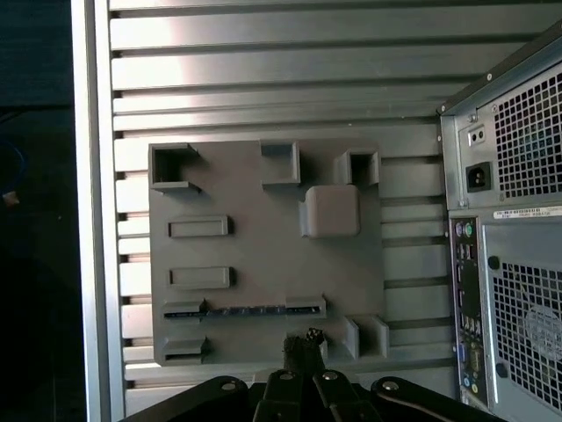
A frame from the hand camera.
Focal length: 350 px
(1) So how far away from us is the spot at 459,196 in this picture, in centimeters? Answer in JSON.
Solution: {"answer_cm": 32.5}
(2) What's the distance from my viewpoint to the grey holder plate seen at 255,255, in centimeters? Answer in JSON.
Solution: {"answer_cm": 32.7}
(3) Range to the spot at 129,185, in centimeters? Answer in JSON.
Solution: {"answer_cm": 33.2}
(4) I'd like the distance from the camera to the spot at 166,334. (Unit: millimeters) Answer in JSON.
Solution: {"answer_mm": 322}
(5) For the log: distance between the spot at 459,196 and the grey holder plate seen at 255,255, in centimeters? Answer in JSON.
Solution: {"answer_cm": 19.9}
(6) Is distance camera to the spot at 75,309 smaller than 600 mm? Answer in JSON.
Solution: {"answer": false}
